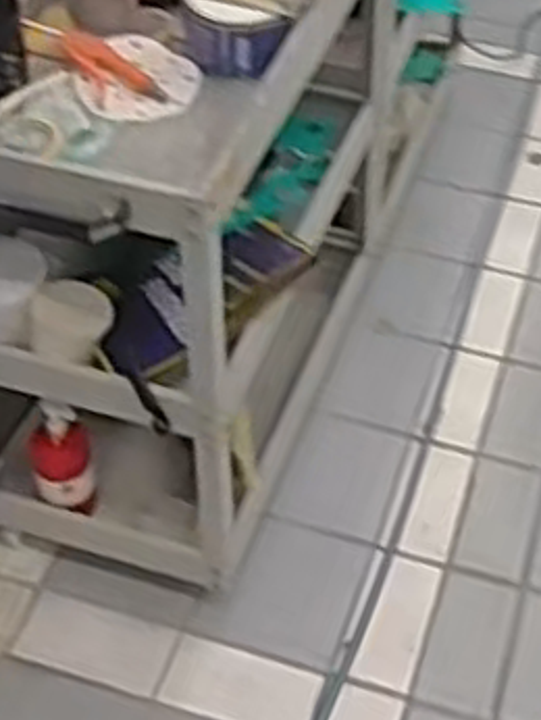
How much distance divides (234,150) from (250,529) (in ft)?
2.048

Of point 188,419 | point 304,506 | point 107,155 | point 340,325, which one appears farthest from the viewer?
point 340,325

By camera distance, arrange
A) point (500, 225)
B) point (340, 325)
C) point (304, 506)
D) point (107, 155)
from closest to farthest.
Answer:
point (107, 155) < point (304, 506) < point (340, 325) < point (500, 225)

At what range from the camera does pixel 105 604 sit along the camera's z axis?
67.92 inches

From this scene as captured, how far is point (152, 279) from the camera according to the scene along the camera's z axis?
161.7 centimetres

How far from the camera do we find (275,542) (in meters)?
1.757

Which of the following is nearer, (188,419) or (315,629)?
(188,419)

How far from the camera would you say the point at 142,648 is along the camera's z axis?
1683mm

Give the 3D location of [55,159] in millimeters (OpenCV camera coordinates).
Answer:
(-226, -212, 1298)

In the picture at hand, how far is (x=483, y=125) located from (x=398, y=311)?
0.589 meters

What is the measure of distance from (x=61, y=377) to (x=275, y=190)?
0.432 m

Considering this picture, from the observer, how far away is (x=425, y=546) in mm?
1782

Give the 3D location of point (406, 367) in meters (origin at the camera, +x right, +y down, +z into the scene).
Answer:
(0.220, 0.011, 1.983)

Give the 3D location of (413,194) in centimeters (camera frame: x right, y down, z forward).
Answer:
(26.5, -30.7, 226.5)

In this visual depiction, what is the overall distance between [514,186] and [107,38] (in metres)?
1.111

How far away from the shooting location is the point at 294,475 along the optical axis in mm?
1803

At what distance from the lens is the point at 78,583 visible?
1.746 metres

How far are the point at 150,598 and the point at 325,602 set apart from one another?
23.6cm

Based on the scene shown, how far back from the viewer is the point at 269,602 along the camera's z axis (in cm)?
171.7

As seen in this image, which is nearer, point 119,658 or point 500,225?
point 119,658

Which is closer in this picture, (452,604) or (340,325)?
(452,604)

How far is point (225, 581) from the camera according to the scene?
5.499ft

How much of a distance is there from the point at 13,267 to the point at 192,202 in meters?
0.388
